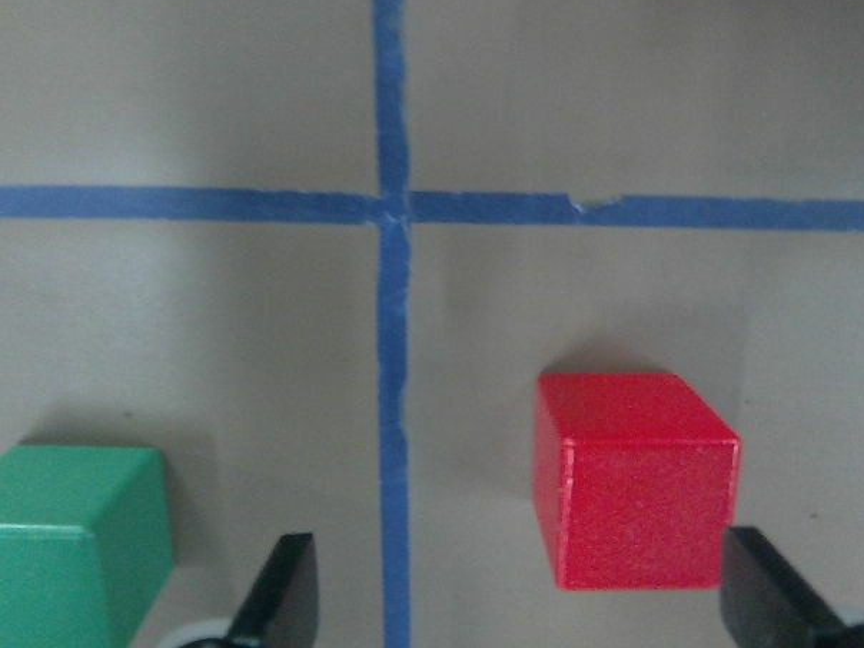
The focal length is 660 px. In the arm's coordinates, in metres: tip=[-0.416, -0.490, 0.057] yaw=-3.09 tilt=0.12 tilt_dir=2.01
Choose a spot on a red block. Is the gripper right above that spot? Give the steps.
Red block: at (637, 458)
Going straight down, the gripper lands at: (490, 433)
Error right in the picture ≈ 0.036 m
Error up in the picture ≈ 0.012 m (measured parallel to the ground, though from here the point appears below the landing spot)
Picture right, in the arm's axes = (cos(yaw), sin(yaw)) = (cos(-3.09), sin(-3.09)) = (-0.999, -0.052)
Picture up, in the arm's axes = (-sin(yaw), cos(yaw)) = (0.052, -0.999)
Move = error right * picture right + error up * picture up = 0.036 * (-0.999, -0.052) + 0.012 * (0.052, -0.999) = (-0.035, -0.014) m
Target = tip + move = (-0.416, -0.490) + (-0.035, -0.014) = (-0.451, -0.504) m
Distance to move = sqrt((-0.035)^2 + (-0.014)^2) = 0.038 m
Lined up (within 0.02 m)? 0.038 >= 0.02, so no
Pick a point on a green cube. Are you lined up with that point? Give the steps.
Green cube: at (83, 512)
Going straight down, the gripper lands at: (490, 433)
Error right in the picture ≈ -0.116 m
Error up in the picture ≈ -0.002 m
Picture right, in the arm's axes = (cos(yaw), sin(yaw)) = (cos(-3.09), sin(-3.09)) = (-0.999, -0.052)
Picture up, in the arm's axes = (-sin(yaw), cos(yaw)) = (0.052, -0.999)
Move = error right * picture right + error up * picture up = -0.116 * (-0.999, -0.052) + (-0.002) * (0.052, -0.999) = (0.116, 0.008) m
Target = tip + move = (-0.416, -0.490) + (0.116, 0.008) = (-0.300, -0.482) m
Distance to move = sqrt(0.116^2 + 0.008^2) = 0.116 m
Lined up (within 0.02 m)? 0.116 >= 0.02, so no
